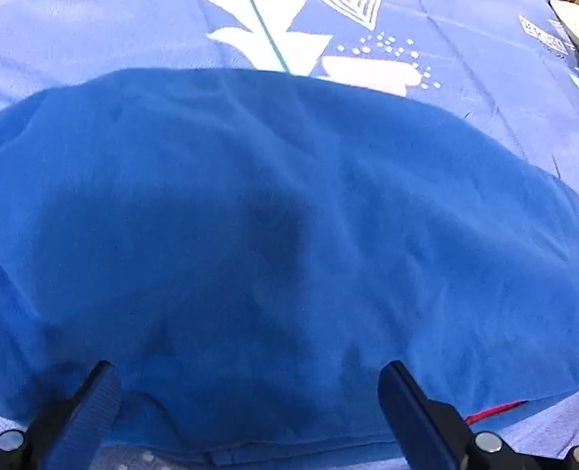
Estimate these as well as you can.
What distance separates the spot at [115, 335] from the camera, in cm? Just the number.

11.0

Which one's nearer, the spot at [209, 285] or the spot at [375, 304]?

spot at [209, 285]

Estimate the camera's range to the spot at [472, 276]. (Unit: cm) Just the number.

16.6

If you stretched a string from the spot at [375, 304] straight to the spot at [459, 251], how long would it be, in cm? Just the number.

5.2

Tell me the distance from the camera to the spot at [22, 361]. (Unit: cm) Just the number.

9.1

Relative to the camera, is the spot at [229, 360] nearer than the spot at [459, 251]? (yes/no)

yes

